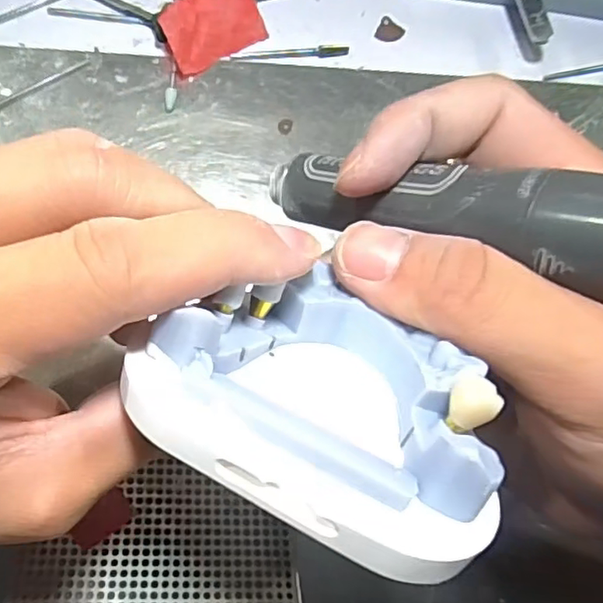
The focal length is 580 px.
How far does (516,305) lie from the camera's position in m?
0.129

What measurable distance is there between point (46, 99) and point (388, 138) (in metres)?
0.156

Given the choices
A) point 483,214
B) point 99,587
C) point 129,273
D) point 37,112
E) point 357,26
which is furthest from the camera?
point 357,26

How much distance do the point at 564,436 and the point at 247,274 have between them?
77 mm

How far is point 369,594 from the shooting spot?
0.703ft

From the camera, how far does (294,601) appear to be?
18.7cm

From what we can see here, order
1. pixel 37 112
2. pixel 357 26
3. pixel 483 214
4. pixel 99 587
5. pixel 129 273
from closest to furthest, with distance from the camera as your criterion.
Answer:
1. pixel 129 273
2. pixel 483 214
3. pixel 99 587
4. pixel 37 112
5. pixel 357 26

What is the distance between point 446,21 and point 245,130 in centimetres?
10.3

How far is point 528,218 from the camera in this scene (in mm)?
135

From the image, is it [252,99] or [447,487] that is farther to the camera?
[252,99]

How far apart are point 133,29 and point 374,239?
0.165 m

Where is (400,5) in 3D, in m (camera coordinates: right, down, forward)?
(0.040, -0.127, 0.267)

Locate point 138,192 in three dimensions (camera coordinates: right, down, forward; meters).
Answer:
(-0.032, -0.021, 0.109)

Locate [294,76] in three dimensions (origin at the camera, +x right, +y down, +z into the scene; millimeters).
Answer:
(-5, -94, 250)

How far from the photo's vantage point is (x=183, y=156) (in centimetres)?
23.4

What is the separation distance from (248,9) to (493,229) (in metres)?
0.162

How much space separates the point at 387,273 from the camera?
13.9cm

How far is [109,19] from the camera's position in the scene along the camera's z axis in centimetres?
24.0

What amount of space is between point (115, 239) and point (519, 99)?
0.107 m

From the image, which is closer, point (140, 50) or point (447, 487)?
point (447, 487)

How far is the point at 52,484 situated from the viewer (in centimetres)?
11.5

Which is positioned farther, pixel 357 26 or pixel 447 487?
pixel 357 26

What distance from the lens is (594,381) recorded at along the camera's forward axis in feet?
0.405
